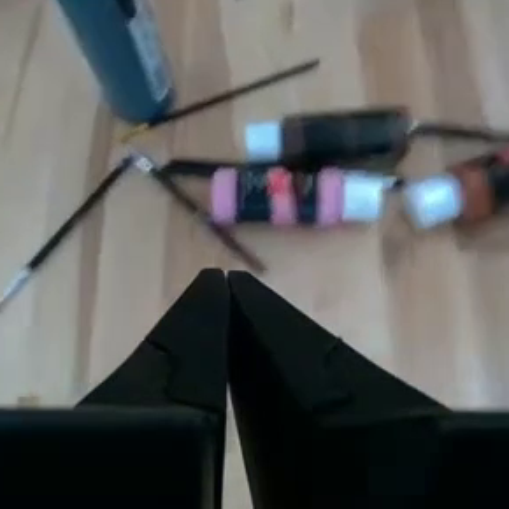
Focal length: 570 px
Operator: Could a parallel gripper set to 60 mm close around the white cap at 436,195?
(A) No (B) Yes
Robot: B
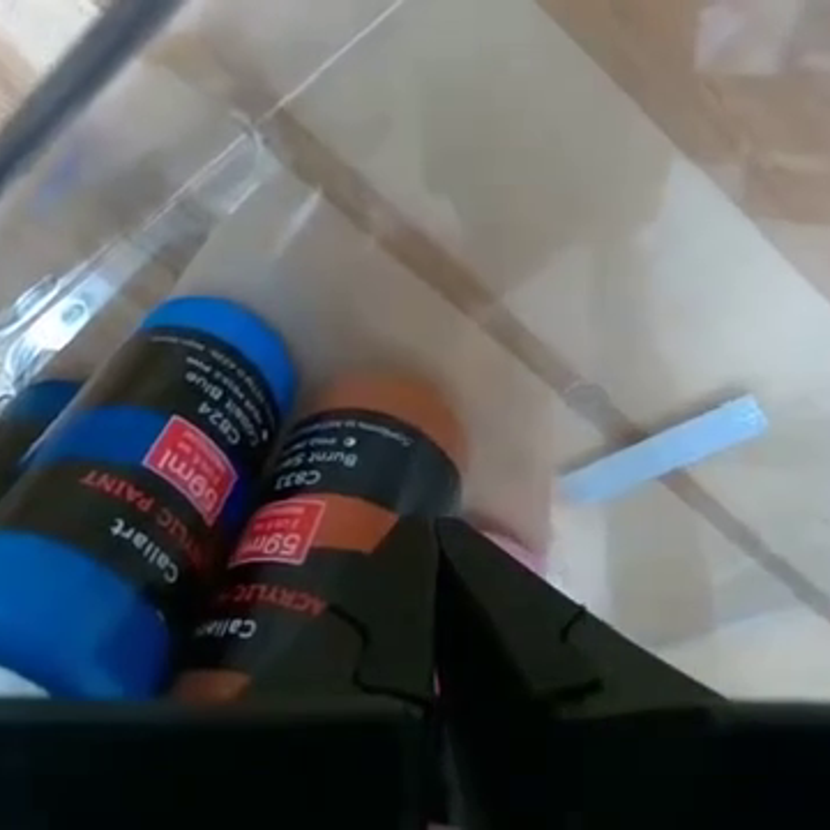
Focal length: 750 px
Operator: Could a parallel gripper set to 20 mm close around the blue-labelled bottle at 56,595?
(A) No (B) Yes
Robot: A
